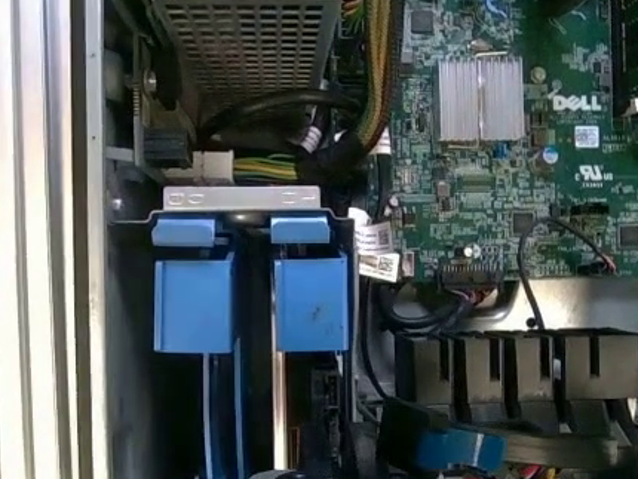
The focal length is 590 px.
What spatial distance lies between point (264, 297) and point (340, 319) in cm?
3.9

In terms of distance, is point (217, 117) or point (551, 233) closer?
point (217, 117)

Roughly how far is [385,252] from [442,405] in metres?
0.065

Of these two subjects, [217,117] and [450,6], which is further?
[450,6]

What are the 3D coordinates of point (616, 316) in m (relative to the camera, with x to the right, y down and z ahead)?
(0.165, 0.043, 0.329)

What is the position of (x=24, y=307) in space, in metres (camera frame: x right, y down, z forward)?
(-0.165, 0.038, 0.318)

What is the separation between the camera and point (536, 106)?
31.9 centimetres

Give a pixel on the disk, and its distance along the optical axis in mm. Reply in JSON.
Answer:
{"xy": [312, 303], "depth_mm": 167}

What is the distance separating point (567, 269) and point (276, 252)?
0.673 feet

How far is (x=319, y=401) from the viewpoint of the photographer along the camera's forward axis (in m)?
0.172

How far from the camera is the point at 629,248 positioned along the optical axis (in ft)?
1.050

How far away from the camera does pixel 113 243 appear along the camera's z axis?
15.8 centimetres

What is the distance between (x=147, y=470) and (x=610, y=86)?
298 millimetres

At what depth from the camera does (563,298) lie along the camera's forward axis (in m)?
0.326

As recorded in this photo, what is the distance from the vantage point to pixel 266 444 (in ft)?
0.680

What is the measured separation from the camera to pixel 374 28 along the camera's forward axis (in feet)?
0.762

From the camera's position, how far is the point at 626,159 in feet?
1.054

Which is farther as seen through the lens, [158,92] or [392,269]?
[392,269]
